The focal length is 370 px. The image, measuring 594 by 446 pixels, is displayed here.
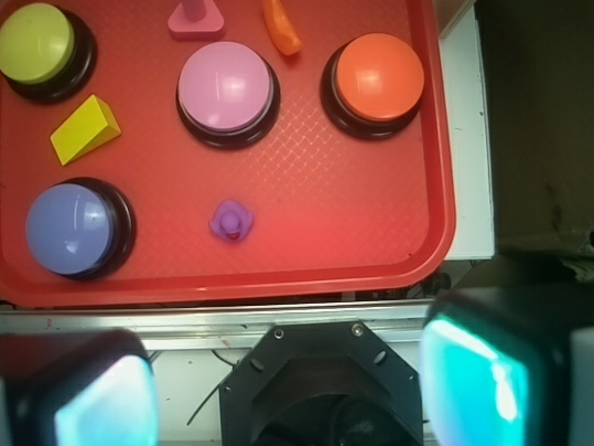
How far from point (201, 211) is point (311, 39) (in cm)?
17.3

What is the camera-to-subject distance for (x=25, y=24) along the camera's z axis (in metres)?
0.263

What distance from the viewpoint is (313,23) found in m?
0.307

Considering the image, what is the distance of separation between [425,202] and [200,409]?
246mm

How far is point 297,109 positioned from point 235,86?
0.058 meters

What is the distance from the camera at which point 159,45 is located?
30.3 cm

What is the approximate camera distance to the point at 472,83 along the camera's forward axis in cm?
31.0

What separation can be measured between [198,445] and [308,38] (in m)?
0.348

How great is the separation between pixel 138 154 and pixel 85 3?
15.0 cm

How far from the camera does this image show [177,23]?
292 millimetres

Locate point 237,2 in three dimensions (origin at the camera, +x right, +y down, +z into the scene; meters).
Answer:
(-0.052, -0.191, 0.307)

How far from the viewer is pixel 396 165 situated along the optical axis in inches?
11.79

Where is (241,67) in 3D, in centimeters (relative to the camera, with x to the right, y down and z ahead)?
(-4.1, -11.5, 26.7)

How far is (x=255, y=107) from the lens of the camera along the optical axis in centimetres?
26.9

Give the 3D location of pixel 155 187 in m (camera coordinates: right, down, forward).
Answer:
(-0.116, -0.029, 0.295)

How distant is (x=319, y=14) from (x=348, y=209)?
0.171m

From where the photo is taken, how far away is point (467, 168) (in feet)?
0.995

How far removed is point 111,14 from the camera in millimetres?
303
